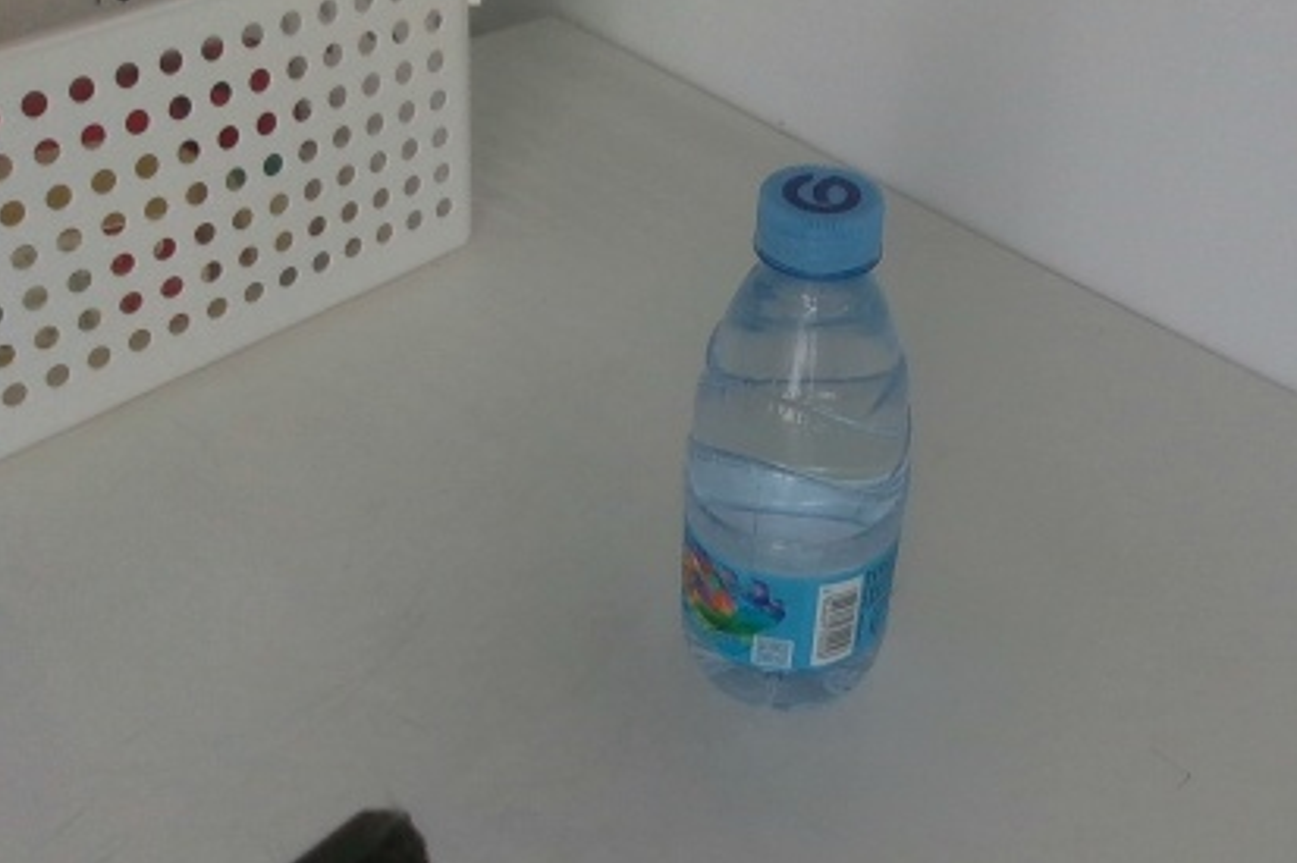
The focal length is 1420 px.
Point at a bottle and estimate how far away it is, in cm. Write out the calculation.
Position in the image: (802, 403)
Edges: (693, 432), (906, 439)
Span in pixels = √((906 - 693)² + (439 - 432)²) = 213 px
True span ≈ 5.8 cm
Distance = focal length · true span / span in pixels = 1420 · 5.8 / 213 = 38.7 cm
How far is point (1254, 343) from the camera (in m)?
0.591
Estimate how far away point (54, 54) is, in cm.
41.5
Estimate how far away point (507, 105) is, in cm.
73.2
